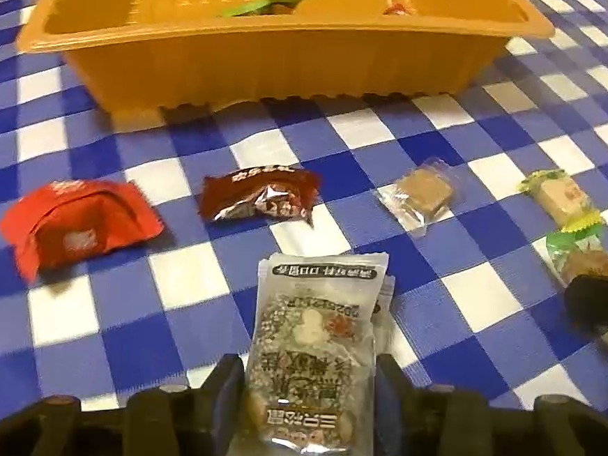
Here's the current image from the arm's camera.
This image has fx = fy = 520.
How much length does the dark red packet at (286, 192) have? 5.3 centimeters
How far does the camera sit from the dark red packet at (286, 192)? 22.8 centimeters
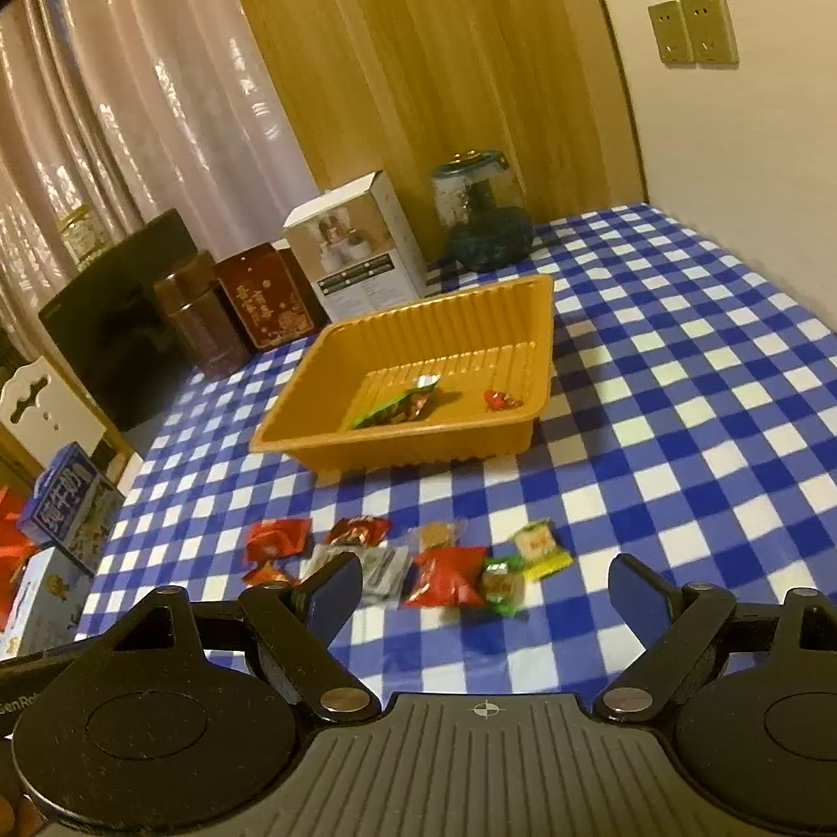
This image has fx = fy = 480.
How far does the camera sit from the orange tray? 51.2 centimeters
